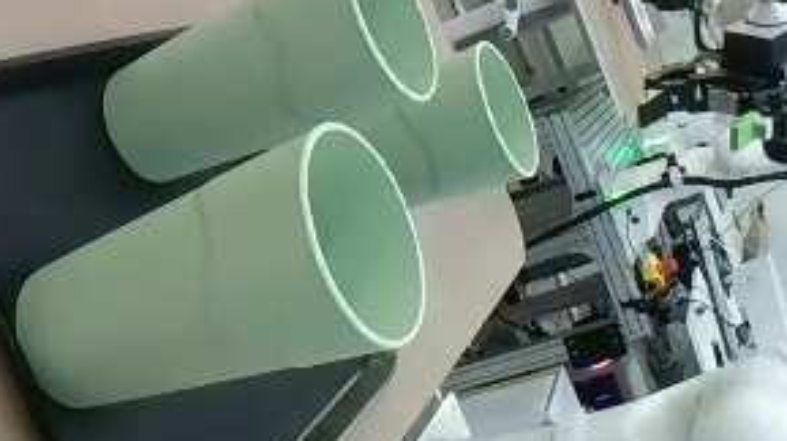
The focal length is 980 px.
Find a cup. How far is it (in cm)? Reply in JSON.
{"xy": [328, 42], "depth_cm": 41.8}
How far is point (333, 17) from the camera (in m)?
0.41
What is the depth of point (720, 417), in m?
0.85
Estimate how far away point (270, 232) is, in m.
0.33
